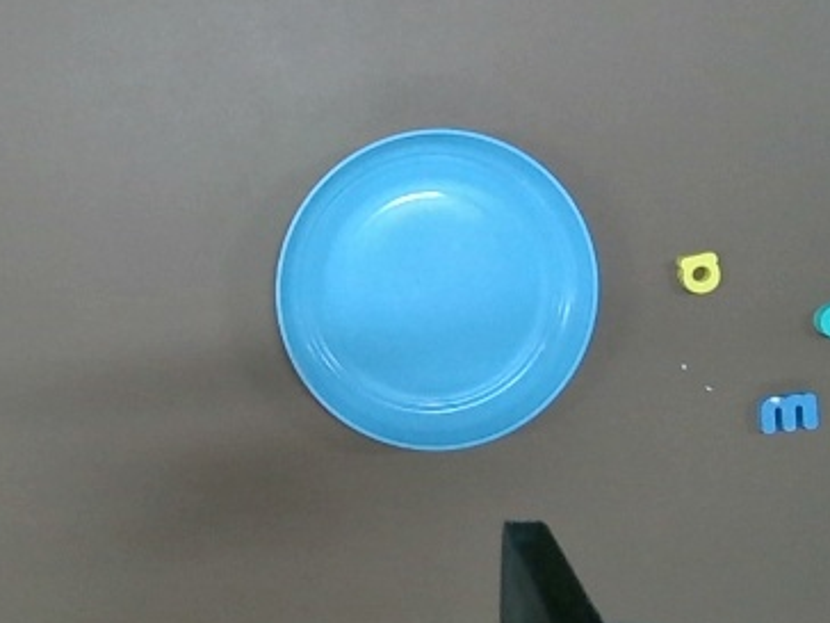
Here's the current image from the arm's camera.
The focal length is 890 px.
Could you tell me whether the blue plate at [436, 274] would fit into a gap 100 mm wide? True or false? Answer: False.
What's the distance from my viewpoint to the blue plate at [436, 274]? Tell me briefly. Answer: From the lens, the blue plate at [436, 274] is about 558 mm away.
